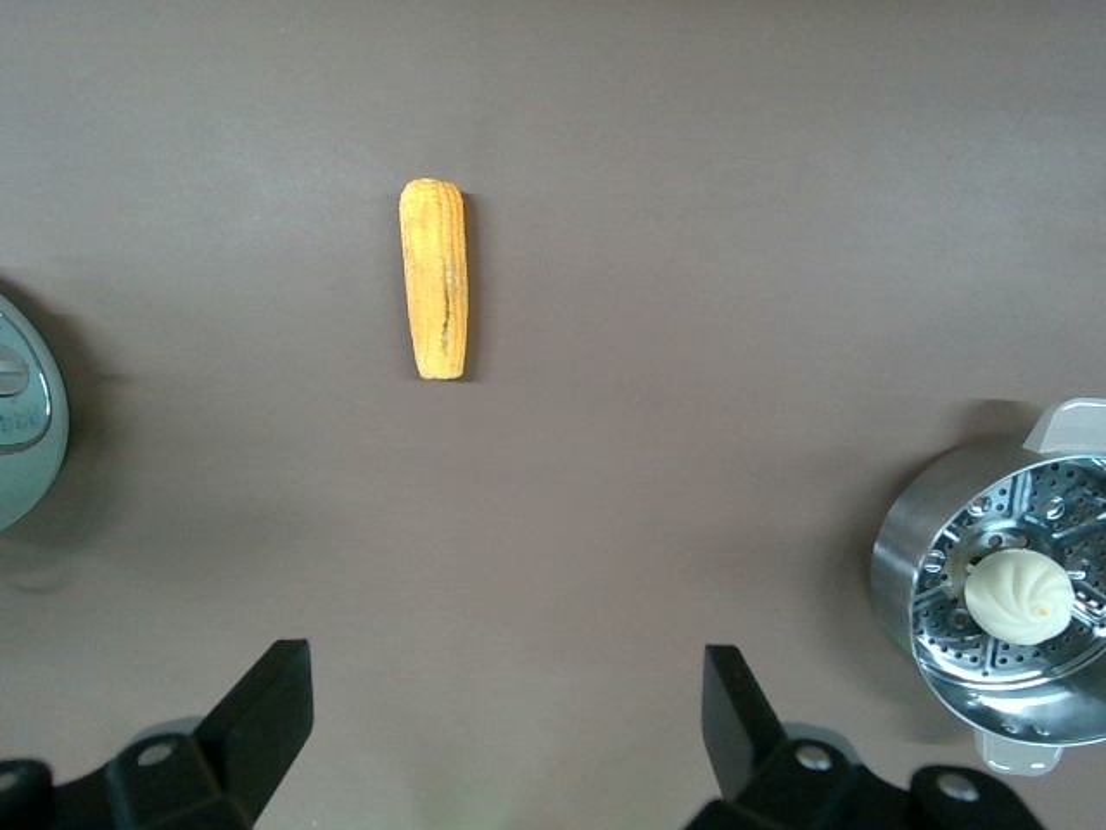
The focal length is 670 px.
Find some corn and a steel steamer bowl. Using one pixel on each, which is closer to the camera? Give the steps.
Corn: pixel (432, 208), depth: about 49.8 cm
Steel steamer bowl: pixel (1058, 493), depth: about 55.6 cm
Comparison: 49.8 < 55.6
Closer: corn
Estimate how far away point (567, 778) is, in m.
0.64
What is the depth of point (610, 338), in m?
0.56
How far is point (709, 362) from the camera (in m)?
0.56
